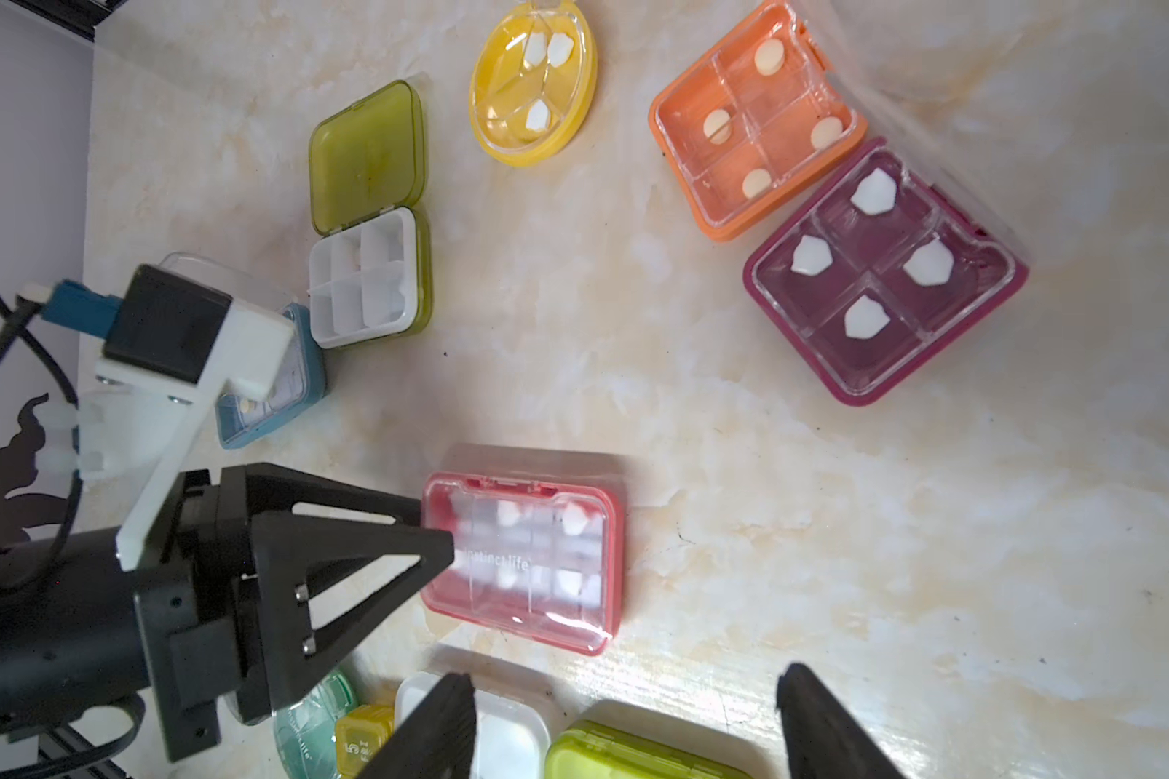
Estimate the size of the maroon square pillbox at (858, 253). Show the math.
Physical size ≈ 6.9 cm
Edge pixels: (811, 202), (944, 346)
Apparent size = √((944 − 811)² + (346 − 202)²) = 196 px
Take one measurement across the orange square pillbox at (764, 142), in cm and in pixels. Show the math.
Physical size ≈ 7.0 cm
Edge pixels: (703, 56), (799, 192)
Apparent size = √((799 − 703)² + (192 − 56)²) = 166 px
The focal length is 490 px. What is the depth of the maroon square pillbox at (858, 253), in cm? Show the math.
Distance from the camera = focal length × physical size ÷ apparent size = 490 × 6.9 ÷ 196 = 17.2 cm
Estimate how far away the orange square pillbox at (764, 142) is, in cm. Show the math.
Distance from the camera = focal length × physical size ÷ apparent size = 490 × 7.0 ÷ 166 = 20.7 cm
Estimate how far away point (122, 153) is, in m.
0.505
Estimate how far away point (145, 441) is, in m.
0.168
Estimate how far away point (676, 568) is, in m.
0.218
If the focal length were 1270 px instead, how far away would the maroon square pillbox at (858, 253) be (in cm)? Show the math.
Distance from the camera = focal length × physical size ÷ apparent size = 1270 × 6.9 ÷ 196 = 44.7 cm
